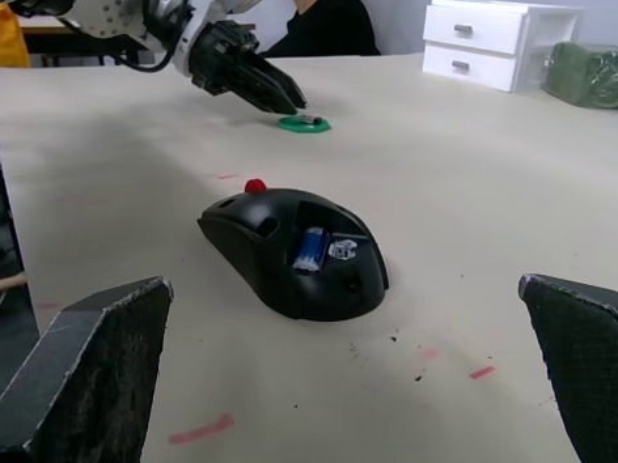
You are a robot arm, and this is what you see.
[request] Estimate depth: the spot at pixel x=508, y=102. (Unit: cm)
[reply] 65.6 centimeters, roughly.
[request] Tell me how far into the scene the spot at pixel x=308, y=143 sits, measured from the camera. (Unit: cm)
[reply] Depth: 42.6 centimeters.
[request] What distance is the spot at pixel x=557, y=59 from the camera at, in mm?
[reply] It's roughly 687 millimeters from the lens.
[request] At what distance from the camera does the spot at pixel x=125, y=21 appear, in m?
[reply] About 0.449 meters from the camera.
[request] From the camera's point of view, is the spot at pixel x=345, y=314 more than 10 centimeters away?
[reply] Yes.
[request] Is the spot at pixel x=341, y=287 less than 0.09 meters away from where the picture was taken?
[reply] No.
